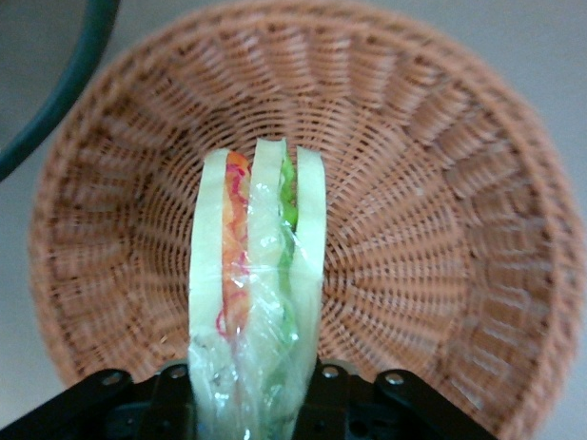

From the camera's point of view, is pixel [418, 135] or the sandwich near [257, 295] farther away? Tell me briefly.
Pixel [418, 135], I'd say.
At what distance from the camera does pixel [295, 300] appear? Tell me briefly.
Estimated at 0.123 meters.
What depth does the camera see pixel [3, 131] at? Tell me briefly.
About 0.259 meters from the camera.
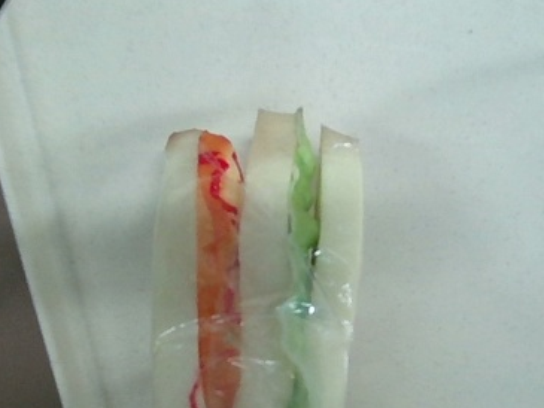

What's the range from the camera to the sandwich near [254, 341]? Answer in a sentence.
The sandwich near [254, 341] sits about 0.119 meters away.
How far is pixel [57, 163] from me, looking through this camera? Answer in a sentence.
It's about 0.201 meters away.
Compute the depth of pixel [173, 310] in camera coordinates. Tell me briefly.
Maybe 0.125 meters.
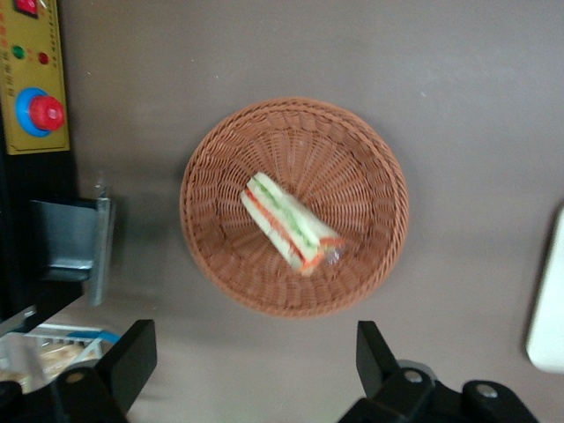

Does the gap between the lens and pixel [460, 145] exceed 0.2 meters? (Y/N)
Y
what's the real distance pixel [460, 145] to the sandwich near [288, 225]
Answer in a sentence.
My estimate is 0.249 meters.
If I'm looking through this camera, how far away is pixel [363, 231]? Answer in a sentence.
The camera is 0.476 meters from pixel [363, 231].
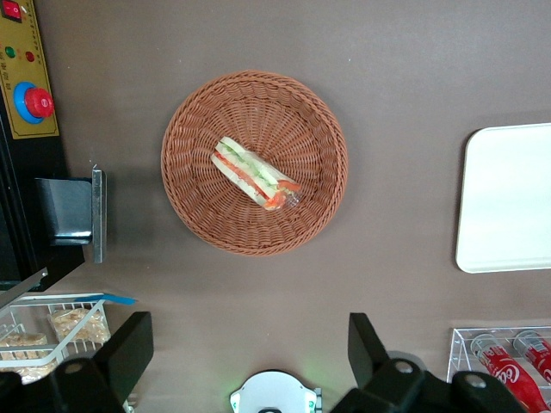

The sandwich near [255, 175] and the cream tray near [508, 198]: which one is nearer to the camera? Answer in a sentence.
The sandwich is closest.
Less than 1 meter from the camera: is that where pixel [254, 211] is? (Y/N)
Y
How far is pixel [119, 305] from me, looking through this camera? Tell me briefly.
Roughly 0.676 meters from the viewpoint.
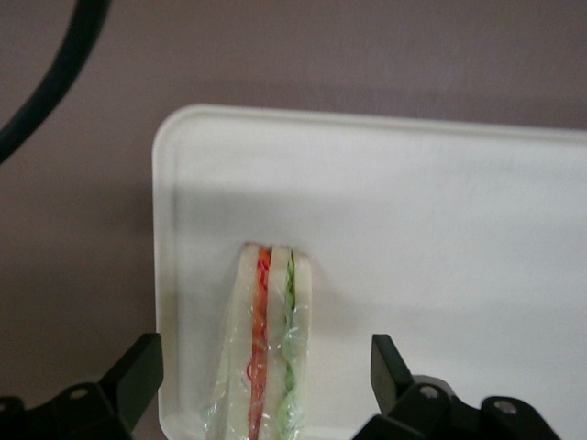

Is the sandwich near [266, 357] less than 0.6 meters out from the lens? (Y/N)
Y
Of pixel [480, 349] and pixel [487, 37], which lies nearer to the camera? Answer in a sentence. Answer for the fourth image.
Pixel [487, 37] is nearer.
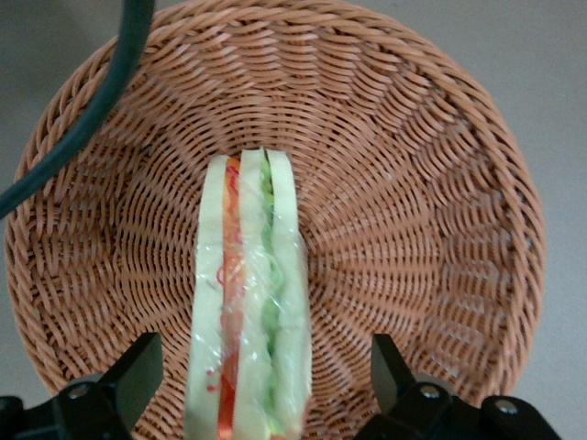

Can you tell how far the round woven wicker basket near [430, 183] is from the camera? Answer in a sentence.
It's roughly 0.220 meters from the lens.
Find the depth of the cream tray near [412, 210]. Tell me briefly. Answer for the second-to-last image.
0.238 meters from the camera.
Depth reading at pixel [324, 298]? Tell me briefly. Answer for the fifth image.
Around 0.255 meters.
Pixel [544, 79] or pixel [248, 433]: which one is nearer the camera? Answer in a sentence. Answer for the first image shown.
Pixel [248, 433] is closest.
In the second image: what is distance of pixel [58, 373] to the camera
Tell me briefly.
Looks like 0.209 meters.
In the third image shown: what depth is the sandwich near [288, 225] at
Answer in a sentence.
I'd estimate 0.400 meters.
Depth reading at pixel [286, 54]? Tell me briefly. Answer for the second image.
Somewhere near 0.190 meters.
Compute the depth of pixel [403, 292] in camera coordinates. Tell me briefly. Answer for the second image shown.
0.200 meters from the camera.
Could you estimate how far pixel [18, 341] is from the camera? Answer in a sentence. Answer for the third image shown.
Its depth is about 0.608 meters.
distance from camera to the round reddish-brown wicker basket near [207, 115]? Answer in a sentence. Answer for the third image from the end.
That's 0.538 meters.
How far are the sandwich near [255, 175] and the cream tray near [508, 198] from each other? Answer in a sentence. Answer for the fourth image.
That's roughly 0.446 meters.
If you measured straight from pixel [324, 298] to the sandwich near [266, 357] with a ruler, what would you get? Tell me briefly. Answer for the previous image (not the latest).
Looks like 0.059 meters.
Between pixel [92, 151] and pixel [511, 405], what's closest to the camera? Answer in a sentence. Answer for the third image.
The nearer one is pixel [511, 405].
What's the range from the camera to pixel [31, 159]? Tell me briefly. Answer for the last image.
Roughly 0.193 meters.
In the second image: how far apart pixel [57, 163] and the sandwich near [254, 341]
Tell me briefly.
About 0.115 meters apart.
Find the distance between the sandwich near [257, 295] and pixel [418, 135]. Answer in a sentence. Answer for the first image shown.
That's roughly 0.142 meters.
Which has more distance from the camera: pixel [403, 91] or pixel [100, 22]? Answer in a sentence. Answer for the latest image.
It would be pixel [100, 22].
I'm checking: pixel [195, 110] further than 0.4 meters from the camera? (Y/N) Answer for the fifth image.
N
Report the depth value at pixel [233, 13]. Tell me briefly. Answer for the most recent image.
Around 0.175 meters.
